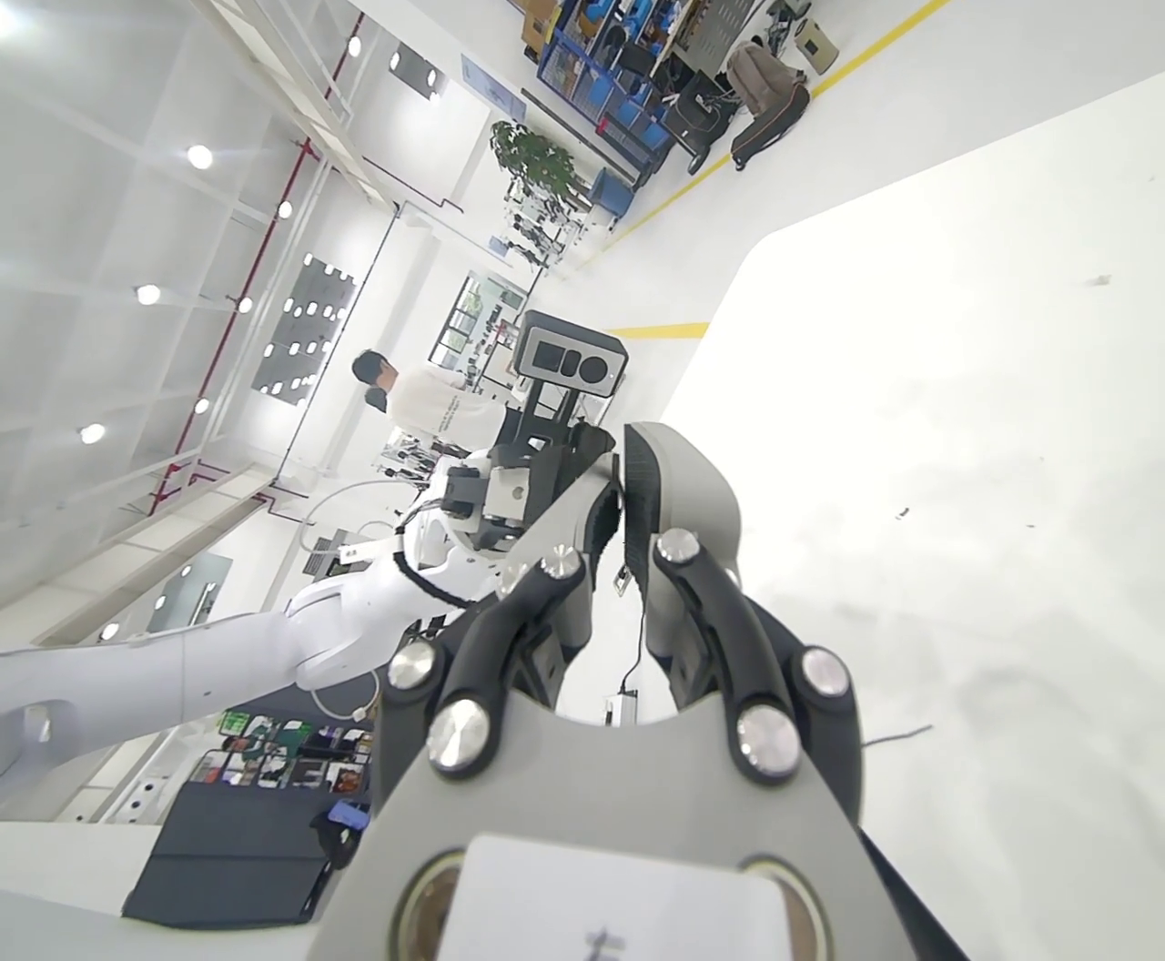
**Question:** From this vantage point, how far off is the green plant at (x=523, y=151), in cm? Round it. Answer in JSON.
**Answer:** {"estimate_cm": 487}

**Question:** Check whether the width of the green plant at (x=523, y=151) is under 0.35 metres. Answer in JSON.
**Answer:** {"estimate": false}

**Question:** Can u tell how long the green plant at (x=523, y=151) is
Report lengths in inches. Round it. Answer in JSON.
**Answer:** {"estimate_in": 46}

